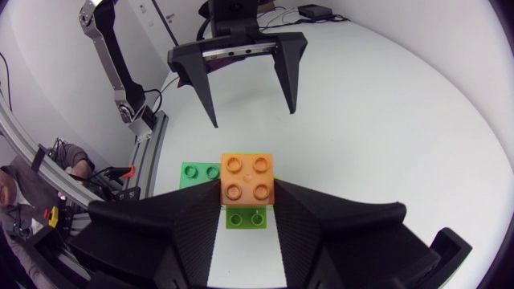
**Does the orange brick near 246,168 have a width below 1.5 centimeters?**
Nope.

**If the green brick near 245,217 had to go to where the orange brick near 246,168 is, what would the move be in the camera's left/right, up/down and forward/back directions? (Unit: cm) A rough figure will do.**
0 centimeters to the right, 4 centimeters up and 2 centimeters back.

